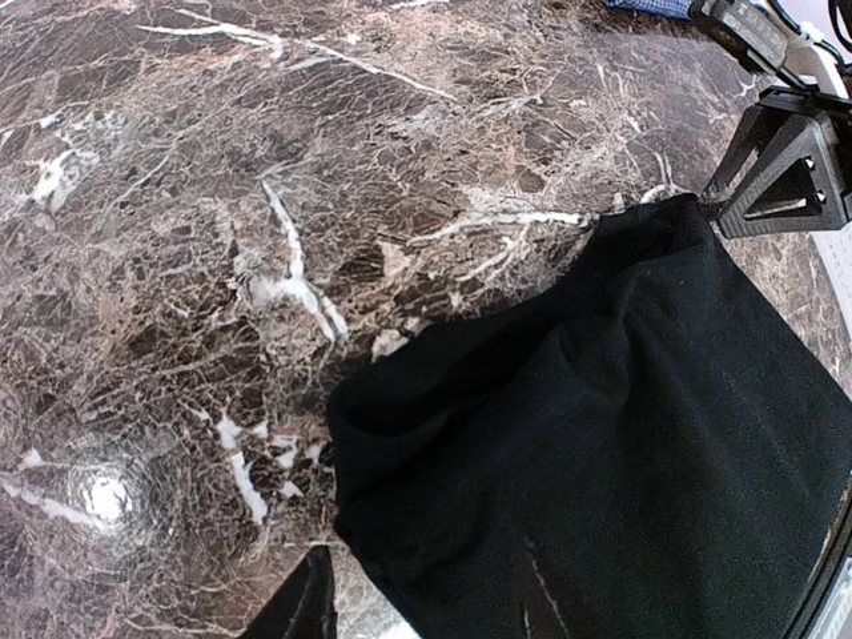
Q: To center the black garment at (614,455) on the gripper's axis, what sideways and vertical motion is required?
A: Right 0.076 m; down 0.028 m.
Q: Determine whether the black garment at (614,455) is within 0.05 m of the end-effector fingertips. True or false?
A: False.
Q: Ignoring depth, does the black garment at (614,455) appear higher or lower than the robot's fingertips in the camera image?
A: Higher.
